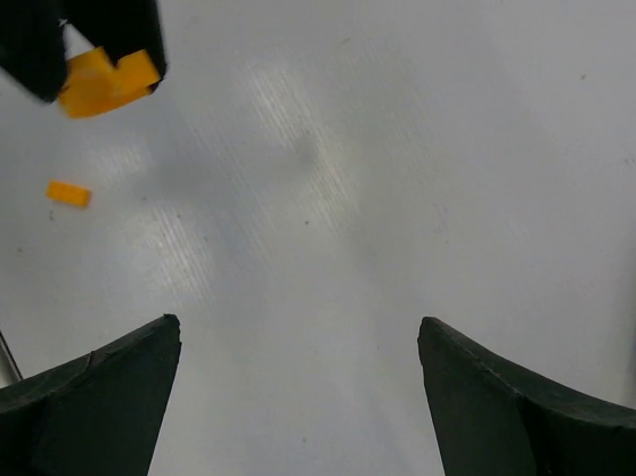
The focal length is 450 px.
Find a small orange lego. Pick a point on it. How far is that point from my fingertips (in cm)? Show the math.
Where the fingertips would meet: at (297, 326), depth ≈ 14.9 cm
Small orange lego: at (78, 196), depth ≈ 38.2 cm
Forward = object depth - fingertip depth = 38.2 - 14.9 = 23.3 cm
Right of the fingertips ≈ -19.7 cm
Down from the fingertips ≈ -8.3 cm
Straight-line distance = √(forward² + right² + down²) = √(23.3² + (-19.7)² + (-8.3)²) = 31.6 cm
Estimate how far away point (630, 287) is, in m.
0.375
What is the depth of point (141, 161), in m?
0.388
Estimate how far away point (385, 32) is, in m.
0.386
